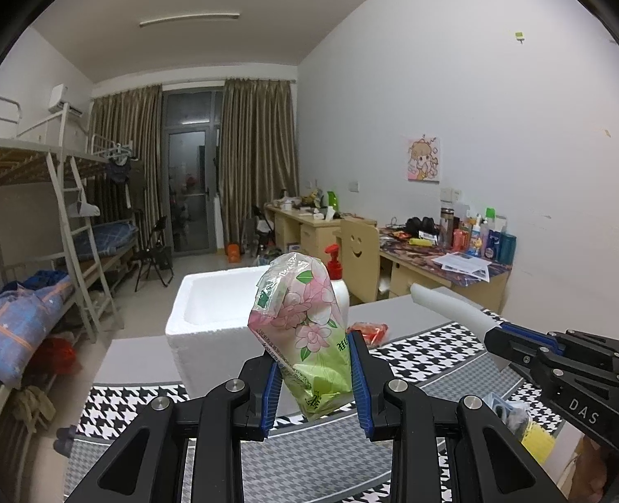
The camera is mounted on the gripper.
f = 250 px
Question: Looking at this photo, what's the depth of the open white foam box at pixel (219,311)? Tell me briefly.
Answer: Maybe 0.38 metres.

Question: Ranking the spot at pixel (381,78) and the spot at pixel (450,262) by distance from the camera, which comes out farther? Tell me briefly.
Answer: The more distant is the spot at pixel (381,78).

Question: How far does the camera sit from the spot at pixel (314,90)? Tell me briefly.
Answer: Close to 3.01 metres.

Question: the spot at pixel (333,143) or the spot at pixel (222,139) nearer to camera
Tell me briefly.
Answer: The spot at pixel (333,143) is nearer the lens.

